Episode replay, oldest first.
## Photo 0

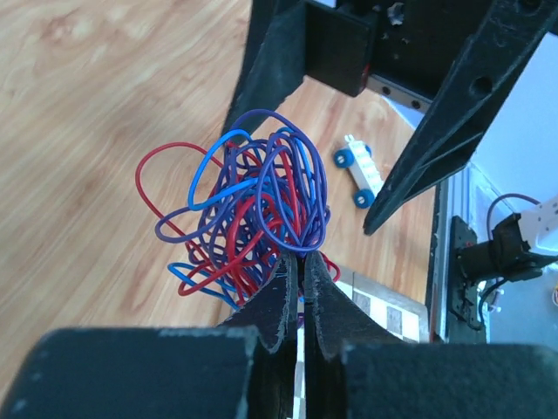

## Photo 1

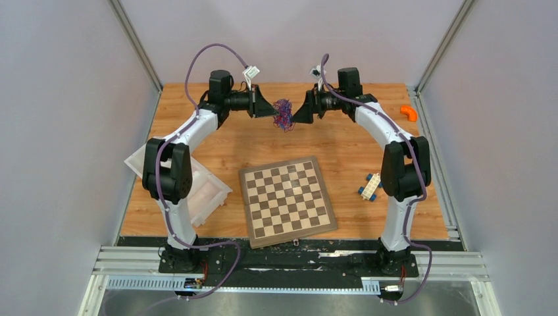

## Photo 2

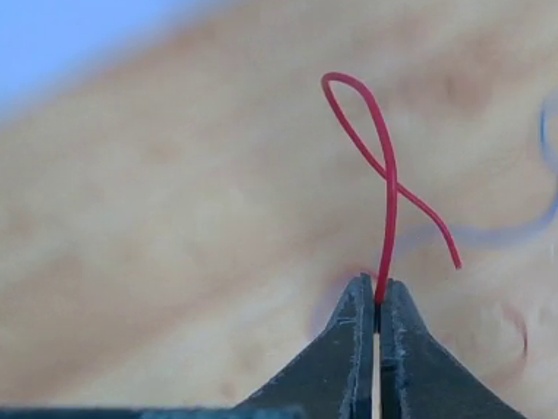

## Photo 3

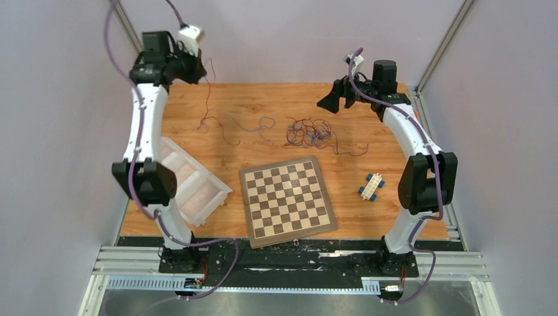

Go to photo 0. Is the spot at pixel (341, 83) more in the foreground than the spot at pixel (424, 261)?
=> Yes.
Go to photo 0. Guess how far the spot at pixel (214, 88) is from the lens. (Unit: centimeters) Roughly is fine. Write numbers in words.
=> Forty-five centimetres.
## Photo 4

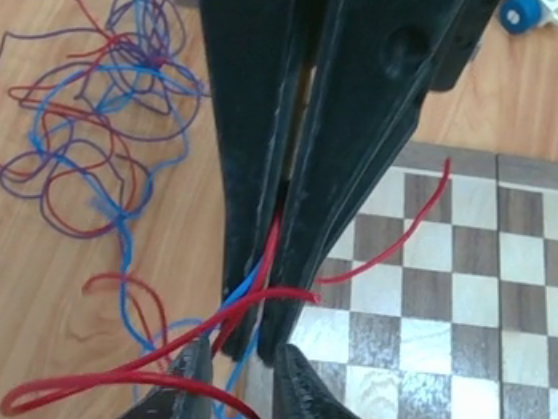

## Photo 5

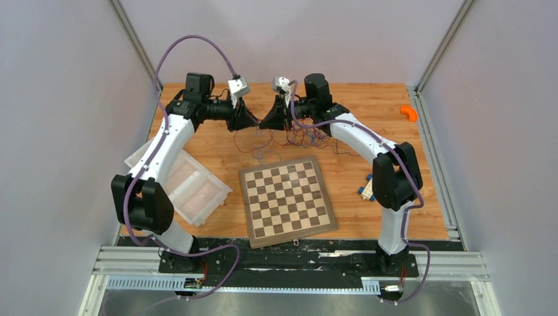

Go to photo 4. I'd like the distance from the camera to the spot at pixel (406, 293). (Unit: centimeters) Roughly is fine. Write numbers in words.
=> Forty centimetres.
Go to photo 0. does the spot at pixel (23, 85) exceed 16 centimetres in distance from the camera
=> Yes.
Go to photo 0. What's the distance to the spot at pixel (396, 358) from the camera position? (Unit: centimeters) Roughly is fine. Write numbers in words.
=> Three centimetres.
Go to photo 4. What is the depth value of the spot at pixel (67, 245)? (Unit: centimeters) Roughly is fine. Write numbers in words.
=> Forty-one centimetres.
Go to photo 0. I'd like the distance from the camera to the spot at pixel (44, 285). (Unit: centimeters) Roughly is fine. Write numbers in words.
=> Twenty-eight centimetres.
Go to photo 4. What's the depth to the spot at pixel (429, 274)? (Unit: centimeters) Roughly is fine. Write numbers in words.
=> Forty-one centimetres.
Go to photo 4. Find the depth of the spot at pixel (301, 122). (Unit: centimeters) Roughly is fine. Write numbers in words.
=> Fourteen centimetres.
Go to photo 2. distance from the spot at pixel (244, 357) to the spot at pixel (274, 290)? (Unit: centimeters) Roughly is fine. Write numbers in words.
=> Five centimetres.
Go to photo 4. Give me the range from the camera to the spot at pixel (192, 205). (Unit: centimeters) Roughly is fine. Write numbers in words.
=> Forty-three centimetres.
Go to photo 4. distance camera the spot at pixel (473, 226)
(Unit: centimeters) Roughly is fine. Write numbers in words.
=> Forty-two centimetres.
